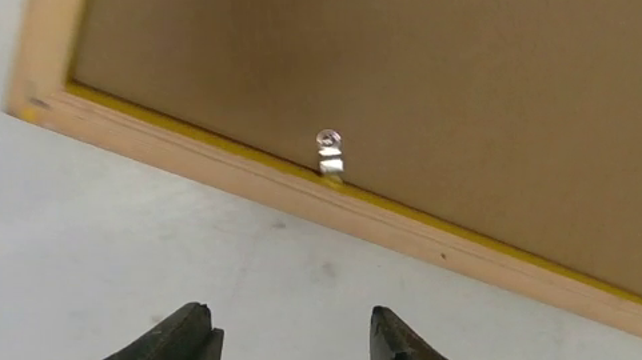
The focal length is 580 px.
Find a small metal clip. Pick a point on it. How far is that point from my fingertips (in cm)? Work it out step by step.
Where the fingertips would meet: pixel (289, 317), depth ≈ 14.9 cm
Small metal clip: pixel (330, 143), depth ≈ 22.1 cm
Ahead = object depth - fingertip depth = 22.1 - 14.9 = 7.2 cm
Right of the fingertips ≈ 1.3 cm
Down from the fingertips ≈ -5.8 cm
Distance = √(ahead² + right² + down²) = √(7.2² + 1.3² + (-5.8)²) = 9.3 cm
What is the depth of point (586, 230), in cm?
25.3
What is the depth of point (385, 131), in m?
0.220
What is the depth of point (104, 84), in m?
0.201
